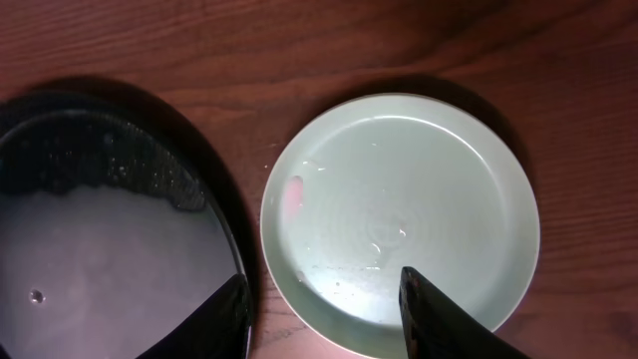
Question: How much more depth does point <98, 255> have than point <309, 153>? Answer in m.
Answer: 0.07

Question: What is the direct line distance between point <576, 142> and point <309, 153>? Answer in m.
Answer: 0.18

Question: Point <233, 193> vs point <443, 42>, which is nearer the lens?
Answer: point <443, 42>

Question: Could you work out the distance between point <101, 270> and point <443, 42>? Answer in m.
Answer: 0.36

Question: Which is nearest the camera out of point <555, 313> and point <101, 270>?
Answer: point <555, 313>

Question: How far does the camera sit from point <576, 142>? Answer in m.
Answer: 0.22

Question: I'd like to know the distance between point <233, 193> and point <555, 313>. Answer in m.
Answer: 0.26

